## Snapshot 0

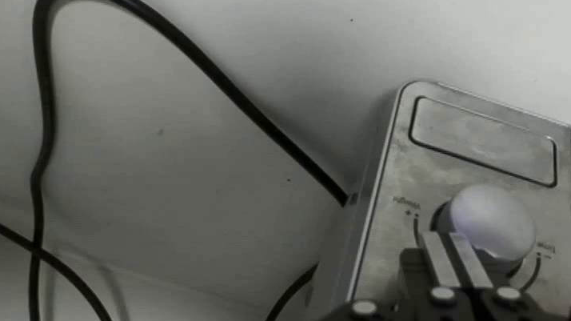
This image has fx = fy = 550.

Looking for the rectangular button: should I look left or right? right
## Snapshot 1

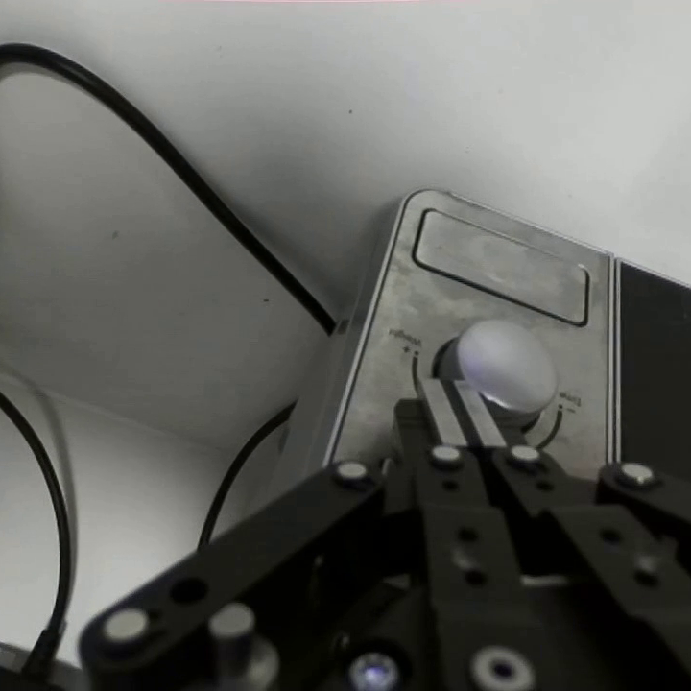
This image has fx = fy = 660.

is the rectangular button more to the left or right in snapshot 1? right
